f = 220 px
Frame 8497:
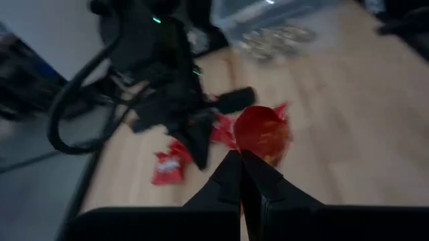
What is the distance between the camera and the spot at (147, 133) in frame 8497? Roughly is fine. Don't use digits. fifty-six centimetres
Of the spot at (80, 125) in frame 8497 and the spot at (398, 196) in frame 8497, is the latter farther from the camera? no
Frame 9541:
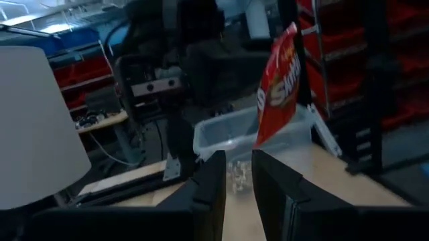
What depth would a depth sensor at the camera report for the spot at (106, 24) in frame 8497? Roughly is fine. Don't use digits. twenty-one centimetres
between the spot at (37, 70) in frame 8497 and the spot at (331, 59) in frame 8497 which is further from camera the spot at (37, 70) in frame 8497
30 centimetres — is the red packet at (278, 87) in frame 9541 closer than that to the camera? yes
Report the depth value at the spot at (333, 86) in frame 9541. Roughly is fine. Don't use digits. one hundred forty-six centimetres
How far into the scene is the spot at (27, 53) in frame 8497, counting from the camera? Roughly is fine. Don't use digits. two hundred eighty-three centimetres
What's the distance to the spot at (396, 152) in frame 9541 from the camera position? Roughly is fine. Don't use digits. one hundred sixty-three centimetres
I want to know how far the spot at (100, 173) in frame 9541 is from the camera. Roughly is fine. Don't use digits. two hundred seventy-four centimetres
